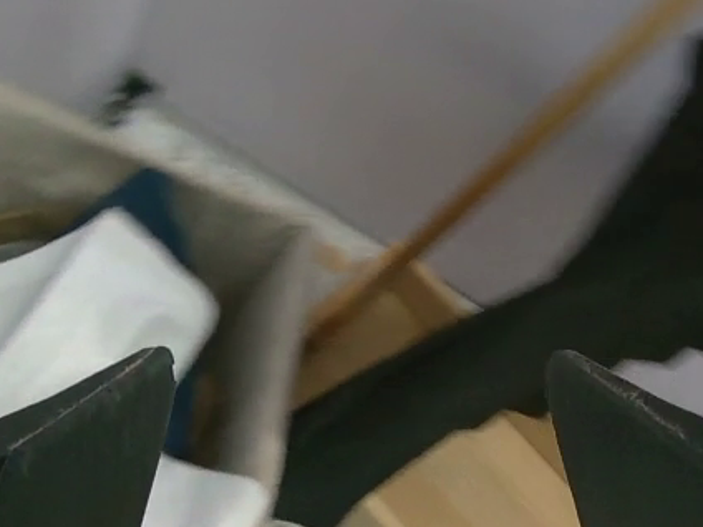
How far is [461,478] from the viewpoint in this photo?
60.3cm

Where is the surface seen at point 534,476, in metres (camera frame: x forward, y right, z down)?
(0.645, 0.185, 0.215)

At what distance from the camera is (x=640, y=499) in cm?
9.8

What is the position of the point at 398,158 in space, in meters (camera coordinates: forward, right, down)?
(0.672, 0.049, -0.108)

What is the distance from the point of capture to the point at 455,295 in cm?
66.8

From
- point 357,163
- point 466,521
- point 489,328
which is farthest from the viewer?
point 357,163

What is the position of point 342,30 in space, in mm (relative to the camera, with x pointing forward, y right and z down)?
(588, -8, -208)

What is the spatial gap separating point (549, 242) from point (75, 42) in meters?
0.498

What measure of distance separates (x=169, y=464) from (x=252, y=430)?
0.167 feet

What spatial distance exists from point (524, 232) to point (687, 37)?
0.249m

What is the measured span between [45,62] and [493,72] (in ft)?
1.226

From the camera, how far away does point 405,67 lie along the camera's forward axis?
59.6cm

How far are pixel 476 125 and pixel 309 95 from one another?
166 mm

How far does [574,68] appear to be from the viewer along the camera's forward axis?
0.558 metres

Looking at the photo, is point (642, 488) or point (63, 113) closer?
point (642, 488)

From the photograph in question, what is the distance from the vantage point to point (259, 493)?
12.65 inches

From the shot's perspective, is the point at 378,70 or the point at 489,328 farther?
the point at 378,70

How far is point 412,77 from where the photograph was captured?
1.975 feet

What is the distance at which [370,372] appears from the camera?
1.054 feet

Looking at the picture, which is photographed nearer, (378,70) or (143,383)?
(143,383)

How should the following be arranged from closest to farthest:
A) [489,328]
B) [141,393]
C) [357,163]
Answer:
1. [141,393]
2. [489,328]
3. [357,163]

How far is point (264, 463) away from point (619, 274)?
0.201 meters

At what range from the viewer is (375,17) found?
56.9 cm
